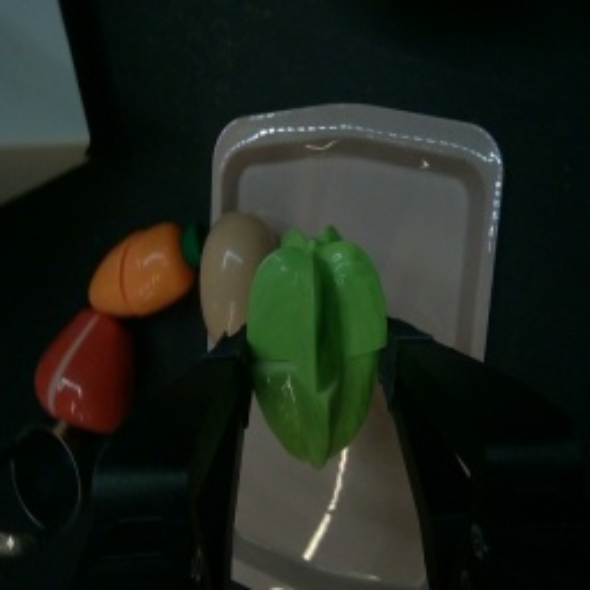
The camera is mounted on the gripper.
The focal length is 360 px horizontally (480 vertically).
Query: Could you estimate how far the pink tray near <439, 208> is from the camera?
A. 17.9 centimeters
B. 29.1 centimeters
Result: A. 17.9 centimeters
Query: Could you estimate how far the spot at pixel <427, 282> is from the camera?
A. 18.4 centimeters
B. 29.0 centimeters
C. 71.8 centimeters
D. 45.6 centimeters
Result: A. 18.4 centimeters
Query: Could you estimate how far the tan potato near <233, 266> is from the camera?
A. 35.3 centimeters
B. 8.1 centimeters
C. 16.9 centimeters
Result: C. 16.9 centimeters
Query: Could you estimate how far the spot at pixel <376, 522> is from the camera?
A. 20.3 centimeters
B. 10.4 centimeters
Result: A. 20.3 centimeters
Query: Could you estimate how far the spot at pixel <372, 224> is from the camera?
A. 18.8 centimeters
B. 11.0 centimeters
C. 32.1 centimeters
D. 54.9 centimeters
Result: A. 18.8 centimeters
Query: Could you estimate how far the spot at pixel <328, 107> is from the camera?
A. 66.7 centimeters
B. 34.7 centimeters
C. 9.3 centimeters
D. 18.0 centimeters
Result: D. 18.0 centimeters
